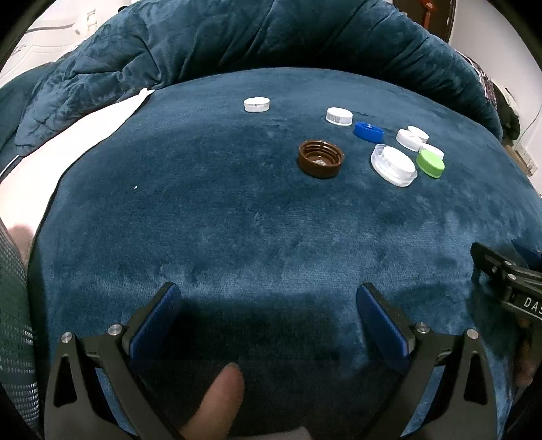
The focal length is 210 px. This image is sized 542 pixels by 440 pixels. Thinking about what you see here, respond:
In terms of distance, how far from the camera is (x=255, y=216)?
115 millimetres

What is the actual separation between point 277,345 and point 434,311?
0.089 meters

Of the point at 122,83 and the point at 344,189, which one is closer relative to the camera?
the point at 344,189

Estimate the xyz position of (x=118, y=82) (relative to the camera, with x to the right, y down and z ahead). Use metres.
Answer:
(-0.342, -0.322, 0.287)

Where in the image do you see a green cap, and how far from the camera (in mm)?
[430,163], 139 mm

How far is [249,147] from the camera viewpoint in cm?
15.7

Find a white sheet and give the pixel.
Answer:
[51, 142]

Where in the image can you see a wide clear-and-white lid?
[394, 164]

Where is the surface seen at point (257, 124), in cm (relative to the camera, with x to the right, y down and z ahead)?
(-1.3, -9.8, 18.6)

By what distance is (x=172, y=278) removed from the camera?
0.314 feet

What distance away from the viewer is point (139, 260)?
0.100 meters

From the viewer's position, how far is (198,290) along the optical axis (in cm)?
9.3

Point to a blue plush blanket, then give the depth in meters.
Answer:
(237,220), 0.114 meters

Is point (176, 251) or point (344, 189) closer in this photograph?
point (176, 251)

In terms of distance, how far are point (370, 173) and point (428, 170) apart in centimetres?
6.9

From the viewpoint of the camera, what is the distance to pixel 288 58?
33.1cm

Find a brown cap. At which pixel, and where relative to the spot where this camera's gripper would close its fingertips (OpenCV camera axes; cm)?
(321, 158), offset (3.6, -8.2, 0.8)

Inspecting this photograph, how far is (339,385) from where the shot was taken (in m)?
0.068

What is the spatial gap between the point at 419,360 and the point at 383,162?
132 mm

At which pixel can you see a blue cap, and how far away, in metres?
(368,131), 0.164 metres

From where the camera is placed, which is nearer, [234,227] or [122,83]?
[234,227]

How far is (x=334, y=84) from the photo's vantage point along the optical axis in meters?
0.294

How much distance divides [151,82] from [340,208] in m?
0.460
